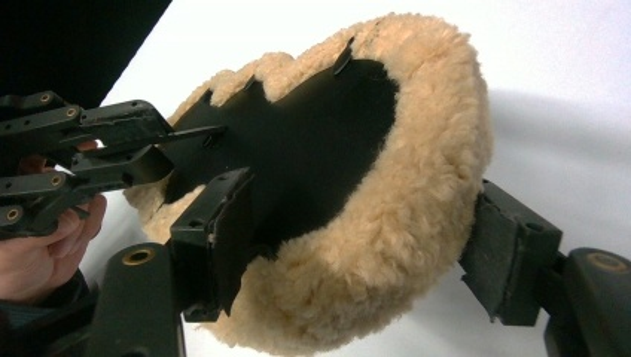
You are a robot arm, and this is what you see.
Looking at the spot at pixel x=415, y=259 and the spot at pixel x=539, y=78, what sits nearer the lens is the spot at pixel x=415, y=259.
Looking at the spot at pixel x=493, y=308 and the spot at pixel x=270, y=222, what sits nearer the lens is the spot at pixel x=493, y=308.
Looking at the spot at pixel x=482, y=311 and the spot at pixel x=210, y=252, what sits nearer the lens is the spot at pixel x=210, y=252.
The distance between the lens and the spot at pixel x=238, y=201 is 8.0 centimeters.
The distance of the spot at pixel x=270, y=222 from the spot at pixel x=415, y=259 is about 4.9 centimeters.
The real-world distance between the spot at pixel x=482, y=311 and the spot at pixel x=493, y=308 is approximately 9.4 centimeters.
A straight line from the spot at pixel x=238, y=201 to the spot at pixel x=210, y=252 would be 1.7 centimeters long.
